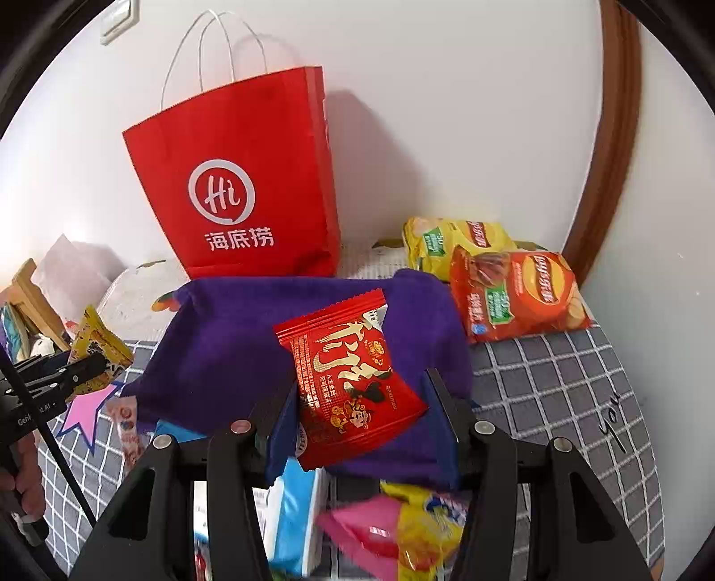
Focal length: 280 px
Tell me the distance from the camera to the red snack packet at pixel (353,379).
=> Approx. 10.3cm
Quick one: depth of the yellow chip bag at pixel (447,242)?
=> Approx. 34.3cm
What distance is point (142,333) from the camera at?
=> Approx. 32.0cm
Guess how far the red chip bag at pixel (513,294) is from the lens.
=> Approx. 27.9cm
What depth would a depth sensor at the camera report for point (565,175)?
=> Approx. 35.2cm
does the blue box at pixel (295,513) sit closer to the lens than the checked table at pixel (558,379) does
=> Yes
What depth would a depth sensor at the camera report for point (460,250)?
=> Approx. 32.1cm
